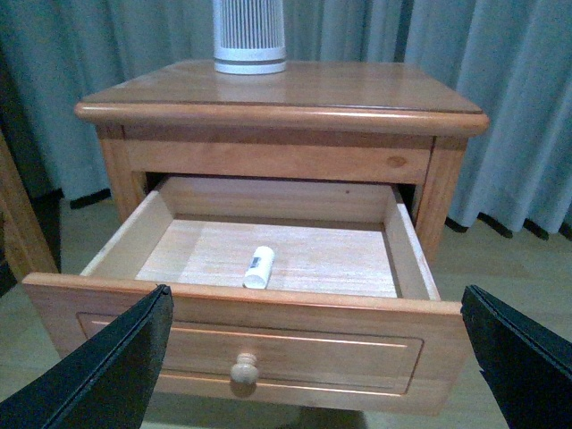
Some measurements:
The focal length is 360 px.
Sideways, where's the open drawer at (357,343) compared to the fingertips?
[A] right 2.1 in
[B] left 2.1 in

A

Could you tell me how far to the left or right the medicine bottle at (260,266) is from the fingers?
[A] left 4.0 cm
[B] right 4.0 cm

A

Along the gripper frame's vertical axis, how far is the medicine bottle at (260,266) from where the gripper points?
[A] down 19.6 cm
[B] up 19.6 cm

A

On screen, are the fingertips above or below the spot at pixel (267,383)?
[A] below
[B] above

B

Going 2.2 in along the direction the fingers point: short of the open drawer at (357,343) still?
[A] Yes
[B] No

A

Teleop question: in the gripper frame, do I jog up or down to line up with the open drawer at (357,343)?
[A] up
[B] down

B

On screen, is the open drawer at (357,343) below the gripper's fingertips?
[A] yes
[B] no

A

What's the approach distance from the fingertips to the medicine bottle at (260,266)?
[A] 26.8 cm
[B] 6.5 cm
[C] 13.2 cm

A

